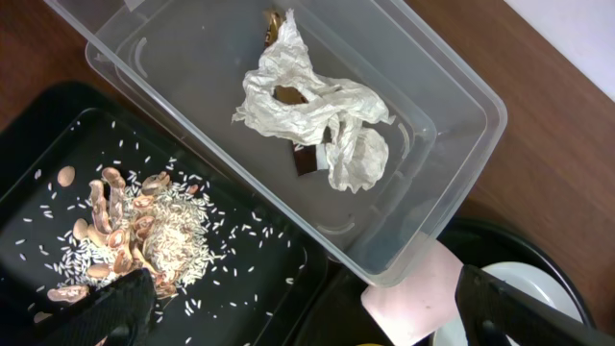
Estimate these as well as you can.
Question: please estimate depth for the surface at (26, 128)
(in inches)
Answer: 10.1

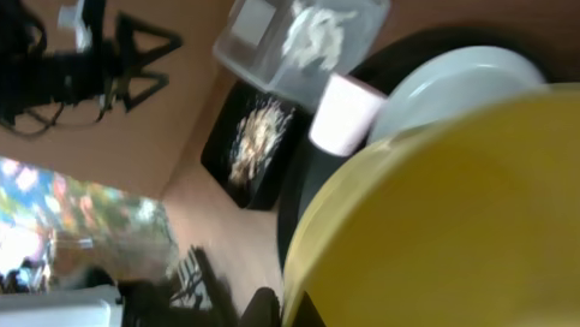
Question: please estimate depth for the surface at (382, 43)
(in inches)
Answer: 20.9

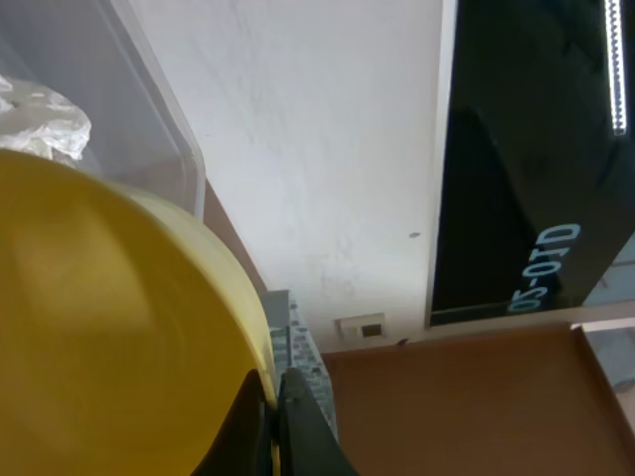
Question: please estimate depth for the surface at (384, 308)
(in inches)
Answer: 44.2

